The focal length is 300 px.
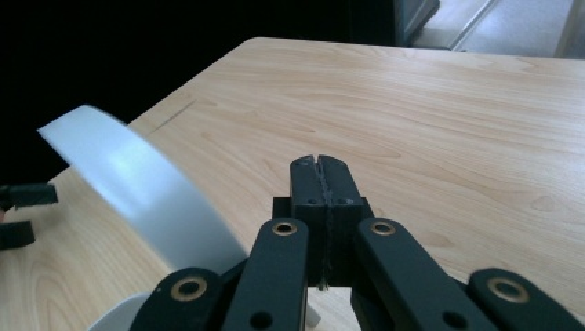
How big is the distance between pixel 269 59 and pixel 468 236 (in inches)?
15.48

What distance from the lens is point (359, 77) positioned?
0.377 metres

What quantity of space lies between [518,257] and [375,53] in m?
0.308

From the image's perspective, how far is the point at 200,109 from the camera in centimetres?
43.6

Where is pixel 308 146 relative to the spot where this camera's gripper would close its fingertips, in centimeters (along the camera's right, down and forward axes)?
(0.8, -2.6, 20.1)

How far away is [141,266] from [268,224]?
24.4 cm

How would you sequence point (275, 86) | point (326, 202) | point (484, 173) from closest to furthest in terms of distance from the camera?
1. point (326, 202)
2. point (484, 173)
3. point (275, 86)

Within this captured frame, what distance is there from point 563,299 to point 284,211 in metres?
0.180

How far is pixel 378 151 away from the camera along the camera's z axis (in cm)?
28.1

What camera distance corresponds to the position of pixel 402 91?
0.333m

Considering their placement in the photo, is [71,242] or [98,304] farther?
[71,242]

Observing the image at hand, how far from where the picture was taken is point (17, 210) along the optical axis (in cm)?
38.7

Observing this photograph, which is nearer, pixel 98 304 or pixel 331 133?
pixel 98 304

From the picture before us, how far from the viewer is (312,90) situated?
1.272 feet

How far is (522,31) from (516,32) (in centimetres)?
2.2

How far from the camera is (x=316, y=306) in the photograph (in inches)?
7.84

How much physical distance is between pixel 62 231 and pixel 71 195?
0.209 ft

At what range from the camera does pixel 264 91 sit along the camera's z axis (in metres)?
0.420

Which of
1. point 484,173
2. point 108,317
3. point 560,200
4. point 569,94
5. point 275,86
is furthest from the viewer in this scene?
point 275,86

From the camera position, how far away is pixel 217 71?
51.7 centimetres

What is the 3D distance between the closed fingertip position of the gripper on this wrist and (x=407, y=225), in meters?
0.138

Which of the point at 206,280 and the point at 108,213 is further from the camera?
the point at 108,213

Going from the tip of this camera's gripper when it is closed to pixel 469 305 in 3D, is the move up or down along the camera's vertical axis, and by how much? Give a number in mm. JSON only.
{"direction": "down", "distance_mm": 17}

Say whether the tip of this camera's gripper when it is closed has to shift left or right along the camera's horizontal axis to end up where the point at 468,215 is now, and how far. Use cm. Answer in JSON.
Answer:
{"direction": "right", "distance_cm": 11.7}

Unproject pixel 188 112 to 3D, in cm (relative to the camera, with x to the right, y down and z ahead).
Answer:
(-15.3, -7.8, 44.3)

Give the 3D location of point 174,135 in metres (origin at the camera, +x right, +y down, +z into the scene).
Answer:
(-0.159, -0.040, 0.407)

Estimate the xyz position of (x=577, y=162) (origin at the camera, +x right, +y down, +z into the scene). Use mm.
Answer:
(208, -2, 217)
